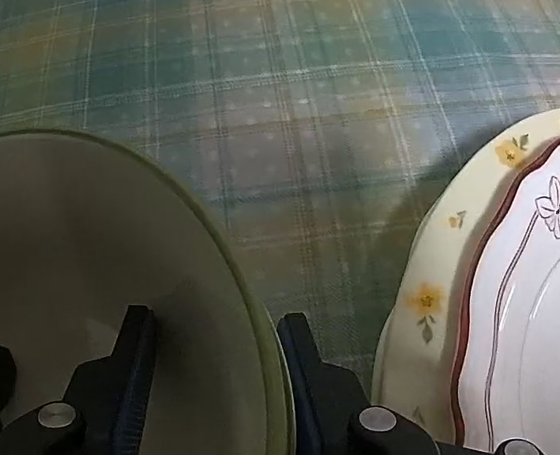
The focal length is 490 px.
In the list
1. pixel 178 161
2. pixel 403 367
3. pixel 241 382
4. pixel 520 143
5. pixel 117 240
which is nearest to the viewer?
pixel 241 382

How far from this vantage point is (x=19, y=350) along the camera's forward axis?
0.122 meters

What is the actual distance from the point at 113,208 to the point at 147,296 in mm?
23

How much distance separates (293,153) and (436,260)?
0.083 m

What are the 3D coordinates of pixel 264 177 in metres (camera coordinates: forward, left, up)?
(0.198, 0.006, 0.020)

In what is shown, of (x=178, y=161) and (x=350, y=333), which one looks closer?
(x=350, y=333)

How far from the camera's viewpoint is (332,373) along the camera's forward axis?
0.301ft

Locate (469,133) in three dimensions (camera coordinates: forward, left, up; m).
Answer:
(0.205, -0.086, 0.041)

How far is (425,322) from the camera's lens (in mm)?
136

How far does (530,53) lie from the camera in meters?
0.223

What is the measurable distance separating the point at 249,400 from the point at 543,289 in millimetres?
119

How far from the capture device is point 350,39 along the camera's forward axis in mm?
224

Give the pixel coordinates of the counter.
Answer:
(216, 16)

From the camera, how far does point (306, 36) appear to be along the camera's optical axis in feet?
0.735

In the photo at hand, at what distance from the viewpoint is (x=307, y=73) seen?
0.710 ft

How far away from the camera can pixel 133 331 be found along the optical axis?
10.1 cm

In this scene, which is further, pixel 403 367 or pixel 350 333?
pixel 350 333

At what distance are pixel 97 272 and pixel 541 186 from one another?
13.5 centimetres
